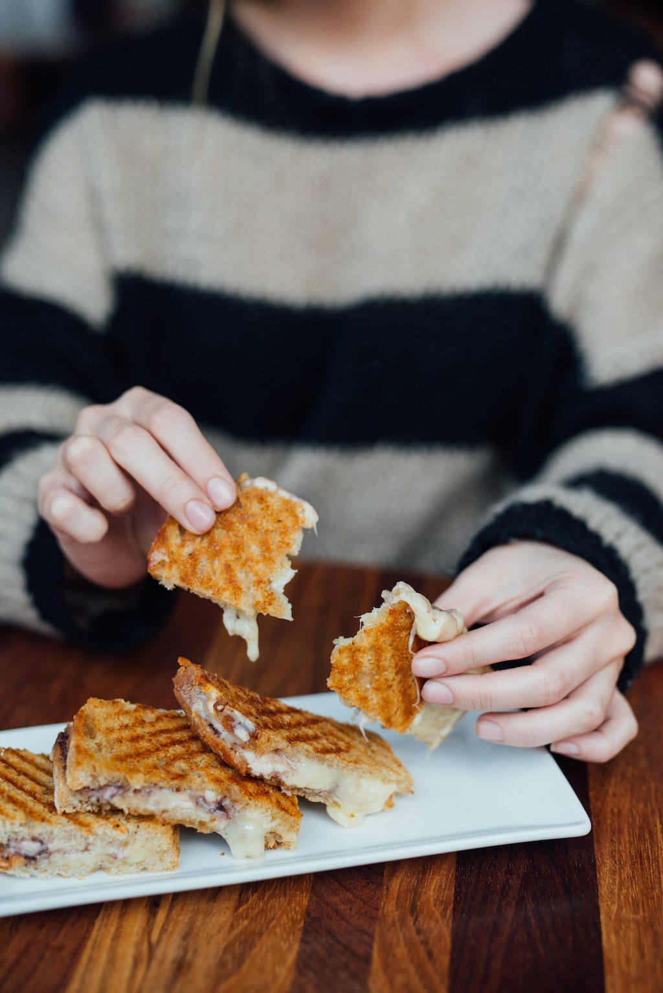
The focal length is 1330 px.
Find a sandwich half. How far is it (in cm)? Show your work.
Pixel: (167, 777)
Edges: (59, 736), (298, 829)
Apparent size = √((298 − 59)² + (829 − 736)²) = 256 px
Physical size ≈ 9.8 cm
Depth = focal length × physical size ÷ apparent size = 1330 × 9.8 ÷ 256 = 50.9 cm
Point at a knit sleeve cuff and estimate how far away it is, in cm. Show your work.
Pixel: (573, 543)
Edges: (506, 507), (645, 626)
Apparent size = √((645 − 506)² + (626 − 507)²) = 183 px
Physical size ≈ 8.3 cm
Depth = focal length × physical size ÷ apparent size = 1330 × 8.3 ÷ 183 = 60.3 cm
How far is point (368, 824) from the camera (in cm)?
52.4
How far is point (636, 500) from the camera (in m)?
0.649
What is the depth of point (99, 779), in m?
0.503
